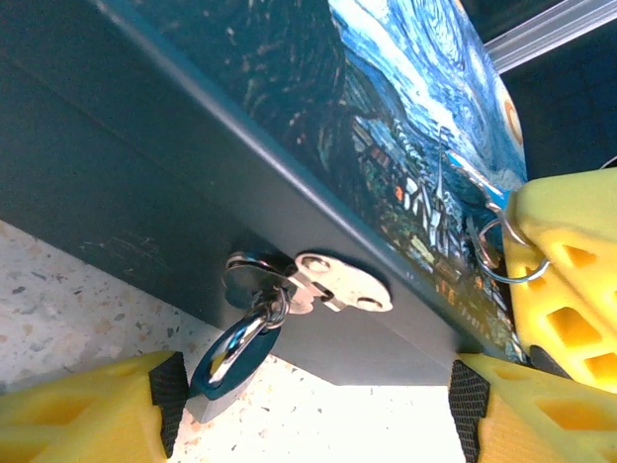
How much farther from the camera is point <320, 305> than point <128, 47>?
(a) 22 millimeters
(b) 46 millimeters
(b) 46 millimeters
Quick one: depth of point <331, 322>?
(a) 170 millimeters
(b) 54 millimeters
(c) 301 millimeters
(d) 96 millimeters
(d) 96 millimeters
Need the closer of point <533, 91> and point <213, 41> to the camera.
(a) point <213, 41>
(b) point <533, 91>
(a) point <213, 41>
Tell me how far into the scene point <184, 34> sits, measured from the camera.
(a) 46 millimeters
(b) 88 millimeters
(a) 46 millimeters
